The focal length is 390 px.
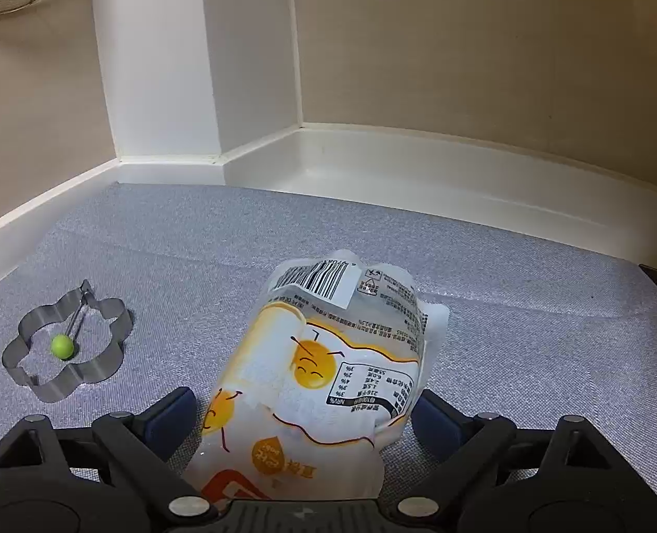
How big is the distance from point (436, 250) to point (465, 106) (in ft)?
0.625

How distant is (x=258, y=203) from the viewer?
0.906 feet

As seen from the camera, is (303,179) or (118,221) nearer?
(118,221)

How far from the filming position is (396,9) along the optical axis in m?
0.305

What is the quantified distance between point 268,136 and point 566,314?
300 mm

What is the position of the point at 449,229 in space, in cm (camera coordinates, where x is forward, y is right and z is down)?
(24.8, 8.0, -2.5)

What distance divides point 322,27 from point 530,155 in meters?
0.238

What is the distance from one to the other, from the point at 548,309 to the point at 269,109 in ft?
0.976

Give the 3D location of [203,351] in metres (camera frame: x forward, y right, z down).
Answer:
(0.161, -0.055, 0.037)

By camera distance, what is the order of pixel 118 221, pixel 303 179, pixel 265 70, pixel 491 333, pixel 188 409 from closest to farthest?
pixel 188 409
pixel 491 333
pixel 118 221
pixel 265 70
pixel 303 179

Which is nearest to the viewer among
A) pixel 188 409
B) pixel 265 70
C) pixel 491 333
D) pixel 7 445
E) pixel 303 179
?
pixel 7 445

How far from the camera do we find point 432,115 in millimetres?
351

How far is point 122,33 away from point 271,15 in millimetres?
140

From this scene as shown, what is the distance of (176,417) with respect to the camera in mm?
102

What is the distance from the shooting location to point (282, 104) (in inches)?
14.52

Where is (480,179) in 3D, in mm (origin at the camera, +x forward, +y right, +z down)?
(357, 150, -88)

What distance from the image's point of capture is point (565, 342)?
16.0 cm

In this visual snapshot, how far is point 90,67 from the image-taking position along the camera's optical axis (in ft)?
0.936

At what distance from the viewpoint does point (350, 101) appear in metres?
0.375

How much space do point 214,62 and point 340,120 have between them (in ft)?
0.518

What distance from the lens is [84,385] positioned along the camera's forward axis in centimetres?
14.4

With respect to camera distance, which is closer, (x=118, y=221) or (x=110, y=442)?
(x=110, y=442)

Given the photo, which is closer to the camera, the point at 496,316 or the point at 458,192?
the point at 496,316
